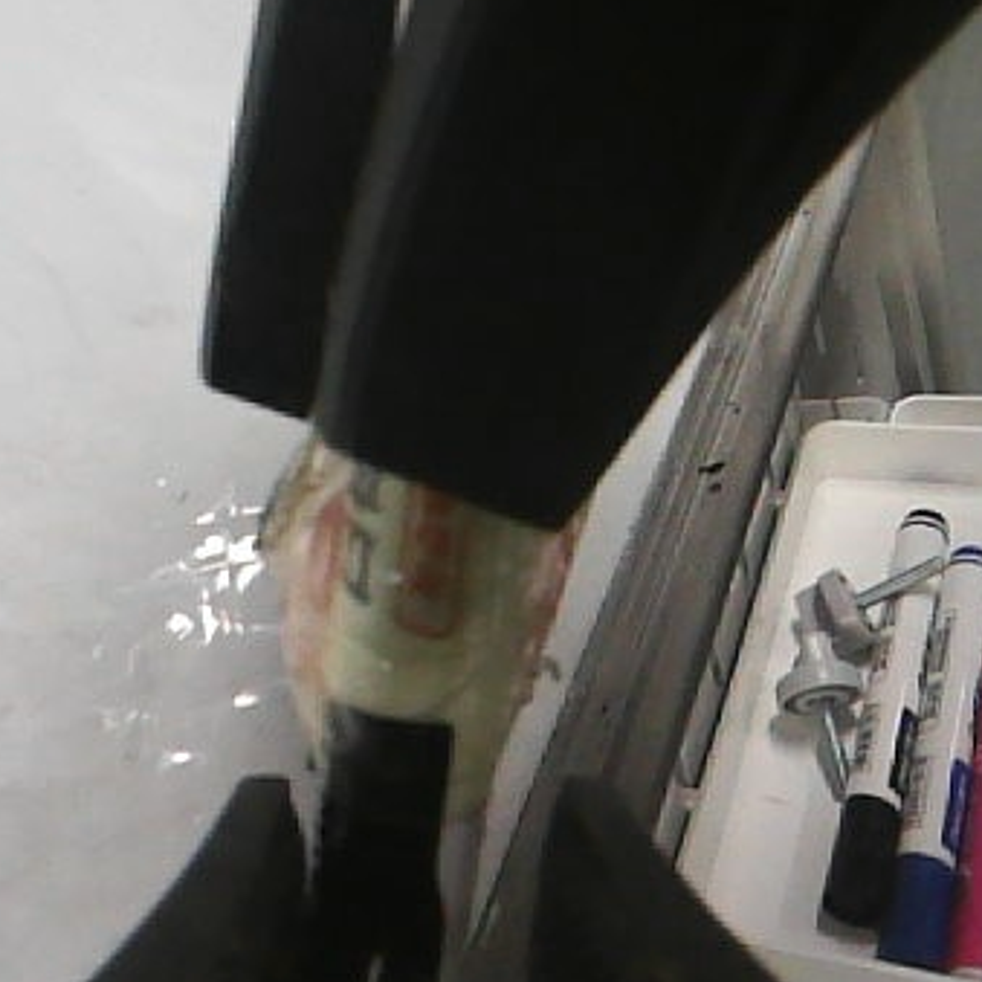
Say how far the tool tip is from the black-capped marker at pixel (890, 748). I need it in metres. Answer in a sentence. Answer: The separation between the fingertips and the black-capped marker at pixel (890, 748) measures 0.309m.
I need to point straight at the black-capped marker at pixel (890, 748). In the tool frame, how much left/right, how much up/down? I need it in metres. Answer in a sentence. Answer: The sideways and vertical offset from the gripper's axis to the black-capped marker at pixel (890, 748) is 0.133m right and 0.136m down.
